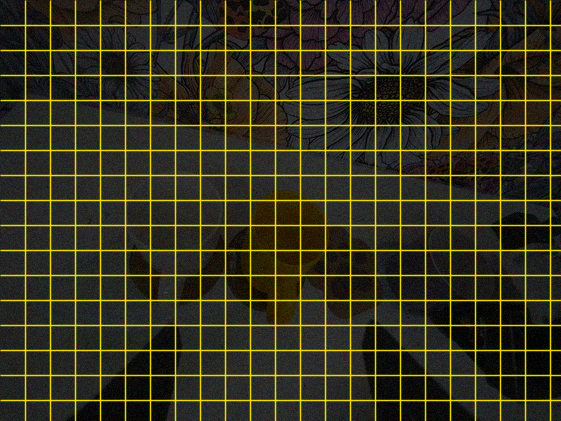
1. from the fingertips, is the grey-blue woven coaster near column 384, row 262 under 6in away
nope
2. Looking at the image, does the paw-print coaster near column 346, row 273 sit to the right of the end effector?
yep
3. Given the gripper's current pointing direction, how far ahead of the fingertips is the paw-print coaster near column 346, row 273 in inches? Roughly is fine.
approximately 8in
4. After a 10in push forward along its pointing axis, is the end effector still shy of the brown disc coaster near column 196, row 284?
nope
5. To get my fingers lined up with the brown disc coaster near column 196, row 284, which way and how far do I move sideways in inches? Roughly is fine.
left: 3in
